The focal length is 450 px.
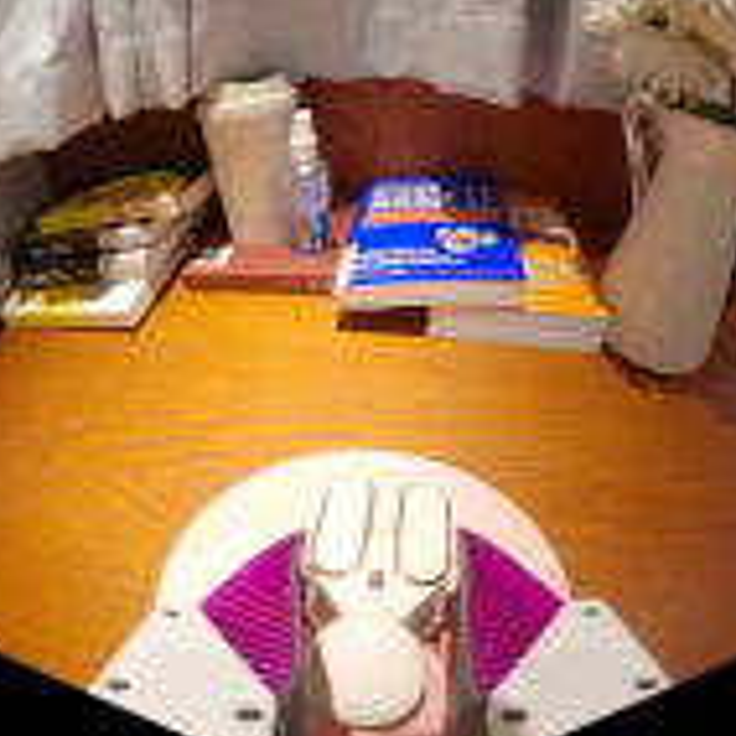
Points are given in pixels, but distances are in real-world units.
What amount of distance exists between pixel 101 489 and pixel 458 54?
39.8cm

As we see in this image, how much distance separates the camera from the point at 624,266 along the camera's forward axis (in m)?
0.32

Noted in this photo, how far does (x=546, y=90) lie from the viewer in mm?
324

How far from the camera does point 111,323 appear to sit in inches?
14.66

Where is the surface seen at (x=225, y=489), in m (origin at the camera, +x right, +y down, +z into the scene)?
(-0.090, 0.077, 0.271)

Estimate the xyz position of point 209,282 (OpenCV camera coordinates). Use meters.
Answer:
(-0.150, -0.081, 0.408)

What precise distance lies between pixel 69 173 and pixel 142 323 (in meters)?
0.33

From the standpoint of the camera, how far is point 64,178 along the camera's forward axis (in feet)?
1.63

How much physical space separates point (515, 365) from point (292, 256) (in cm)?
22.1

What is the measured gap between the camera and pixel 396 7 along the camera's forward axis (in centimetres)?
33.0

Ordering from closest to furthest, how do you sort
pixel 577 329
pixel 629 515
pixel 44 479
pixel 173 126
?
pixel 629 515 < pixel 44 479 < pixel 577 329 < pixel 173 126

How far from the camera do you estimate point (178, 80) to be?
0.27 metres

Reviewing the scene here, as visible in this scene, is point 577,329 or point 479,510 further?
point 577,329

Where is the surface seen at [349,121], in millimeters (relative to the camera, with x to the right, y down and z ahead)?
(-20, -266, 440)

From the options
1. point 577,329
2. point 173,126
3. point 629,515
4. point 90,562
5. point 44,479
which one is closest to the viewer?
point 90,562

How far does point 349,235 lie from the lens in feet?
1.30

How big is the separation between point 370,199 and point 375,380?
213mm

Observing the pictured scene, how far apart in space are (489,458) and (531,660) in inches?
8.34

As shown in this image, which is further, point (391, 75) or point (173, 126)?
point (173, 126)

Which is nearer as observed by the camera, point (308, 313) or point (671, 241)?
point (671, 241)

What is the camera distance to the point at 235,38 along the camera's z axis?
287 mm

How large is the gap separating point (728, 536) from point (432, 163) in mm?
461

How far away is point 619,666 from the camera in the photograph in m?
0.07
